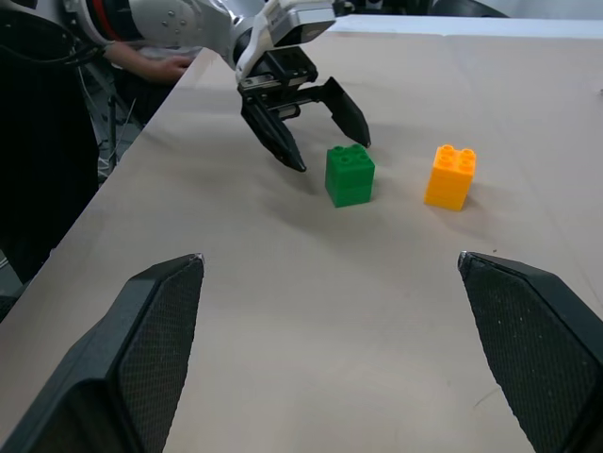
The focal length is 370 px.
Q: Using depth, how far is the spot at 265,123 from the spot at 144,279? Use millimetres.
A: 252
Q: How far is it from the spot at 266,227 over to the spot at 157,356? Use millimetres.
A: 222
Q: Depth ordering question: the spot at 266,227 in front of the spot at 157,356 relative to the camera? Answer yes or no.
A: No
Q: What's the camera depth reading for the spot at 256,439? Use millimetres.
A: 179
Q: Between the spot at 256,439 and the spot at 149,58, how far is it? Use millimetres.
A: 814
Q: Which is at a greater distance from the camera, the spot at 265,123 or the spot at 144,279?
A: spot at 265,123
